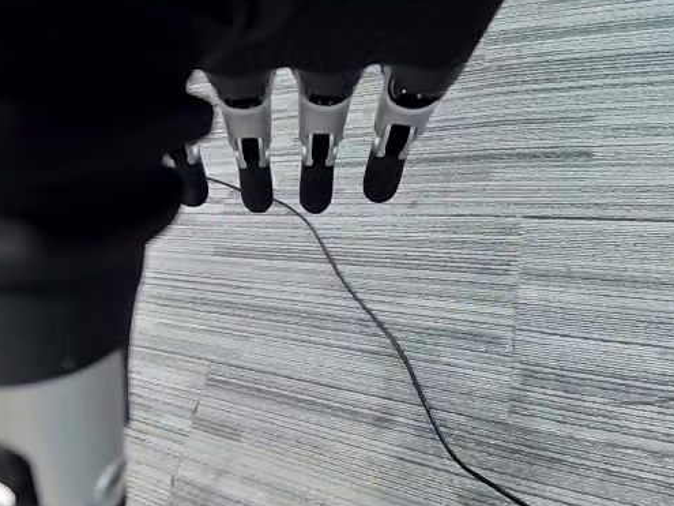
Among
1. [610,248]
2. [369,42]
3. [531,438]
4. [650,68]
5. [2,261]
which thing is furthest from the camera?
[650,68]

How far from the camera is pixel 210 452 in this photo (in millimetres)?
612

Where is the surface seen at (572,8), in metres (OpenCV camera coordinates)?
(0.381, -0.393, 0.761)

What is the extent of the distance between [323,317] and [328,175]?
48.6 cm

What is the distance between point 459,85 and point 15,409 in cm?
80.6

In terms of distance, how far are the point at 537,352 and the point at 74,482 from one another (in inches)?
22.55

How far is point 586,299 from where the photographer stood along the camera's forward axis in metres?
0.560

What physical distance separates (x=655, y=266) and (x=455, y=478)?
1.179 feet

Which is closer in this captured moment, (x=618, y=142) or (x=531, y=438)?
(x=531, y=438)

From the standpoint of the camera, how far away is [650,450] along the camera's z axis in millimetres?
472

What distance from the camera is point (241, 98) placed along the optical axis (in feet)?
0.482

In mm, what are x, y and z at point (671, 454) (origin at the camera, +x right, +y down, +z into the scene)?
(361, 219, 465)

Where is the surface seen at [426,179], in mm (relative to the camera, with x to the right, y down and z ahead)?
(141, -115, 703)

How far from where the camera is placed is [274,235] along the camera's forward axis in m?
0.747

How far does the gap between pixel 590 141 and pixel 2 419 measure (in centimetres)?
74.4

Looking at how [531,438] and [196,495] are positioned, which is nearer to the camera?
[531,438]

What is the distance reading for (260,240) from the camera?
75.1cm

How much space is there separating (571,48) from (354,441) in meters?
0.688

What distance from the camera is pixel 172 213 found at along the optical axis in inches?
2.74

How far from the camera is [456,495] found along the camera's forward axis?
50.2 cm

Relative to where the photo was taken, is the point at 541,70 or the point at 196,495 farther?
the point at 541,70

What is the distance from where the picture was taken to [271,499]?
0.560m

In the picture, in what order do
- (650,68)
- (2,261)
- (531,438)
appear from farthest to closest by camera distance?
(650,68)
(531,438)
(2,261)
